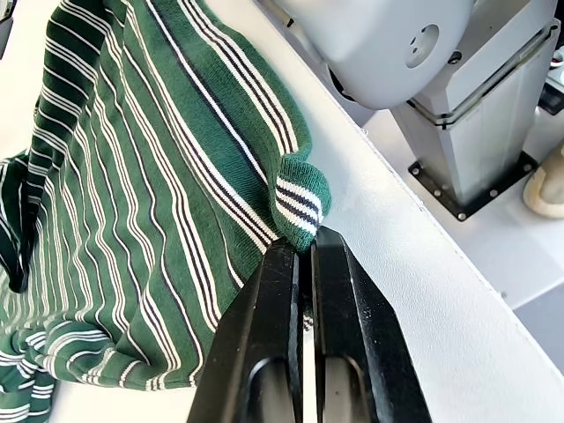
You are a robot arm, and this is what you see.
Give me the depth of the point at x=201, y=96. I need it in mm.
Close to 133mm.

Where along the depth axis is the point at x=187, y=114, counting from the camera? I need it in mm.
It's about 136mm away.

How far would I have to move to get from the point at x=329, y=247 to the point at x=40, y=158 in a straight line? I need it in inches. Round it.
About 14in apart.

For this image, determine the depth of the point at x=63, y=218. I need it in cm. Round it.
About 27cm from the camera.

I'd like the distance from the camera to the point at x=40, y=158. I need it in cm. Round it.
It's 29cm away.

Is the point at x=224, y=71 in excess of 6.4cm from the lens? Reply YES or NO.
YES

